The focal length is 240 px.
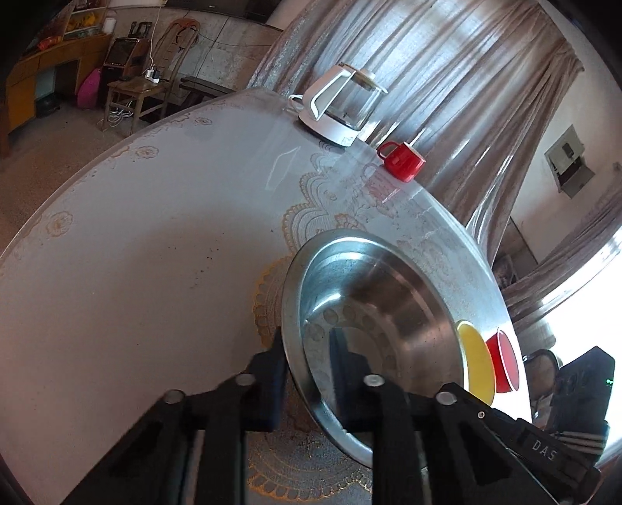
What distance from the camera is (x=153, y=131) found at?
0.202 m

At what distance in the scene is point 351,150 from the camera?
1.595 feet

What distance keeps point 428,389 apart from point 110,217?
28.4cm

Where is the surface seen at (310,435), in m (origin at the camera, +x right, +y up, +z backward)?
(0.001, -0.104, -0.126)

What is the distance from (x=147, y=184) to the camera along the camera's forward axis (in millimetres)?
163

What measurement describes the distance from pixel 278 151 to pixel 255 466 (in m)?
0.350

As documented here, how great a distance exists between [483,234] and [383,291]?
6.554ft

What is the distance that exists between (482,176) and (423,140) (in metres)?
0.515

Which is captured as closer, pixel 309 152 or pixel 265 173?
pixel 265 173

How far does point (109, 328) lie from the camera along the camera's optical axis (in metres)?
0.098

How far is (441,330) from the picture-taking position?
0.595 feet

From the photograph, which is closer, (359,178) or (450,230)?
(359,178)

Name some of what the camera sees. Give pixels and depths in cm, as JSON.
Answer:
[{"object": "steel bowl", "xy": [389, 311], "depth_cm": 20.1}, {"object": "table", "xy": [136, 253], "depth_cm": 13.1}]

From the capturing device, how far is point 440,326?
18.3 cm

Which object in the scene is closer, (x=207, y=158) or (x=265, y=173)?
(x=207, y=158)

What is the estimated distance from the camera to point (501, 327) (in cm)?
45.8

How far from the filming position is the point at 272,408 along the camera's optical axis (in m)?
0.068

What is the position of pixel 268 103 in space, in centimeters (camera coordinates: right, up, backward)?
(-8.9, 37.5, -42.9)
